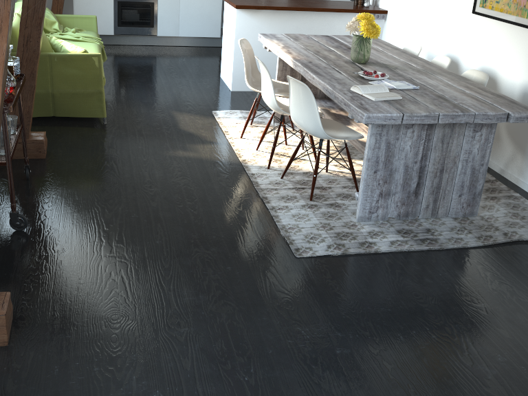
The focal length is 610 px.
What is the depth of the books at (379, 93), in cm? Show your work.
Opposite edges: (350, 88), (401, 98)
Physical span ~ 31.8 cm
Span in the image = sqrt((401 - 350)**2 + (98 - 88)**2) = 52 px
Distance = focal length * physical span / span in the image = 610 * 31.8 / 52 = 373.0 cm
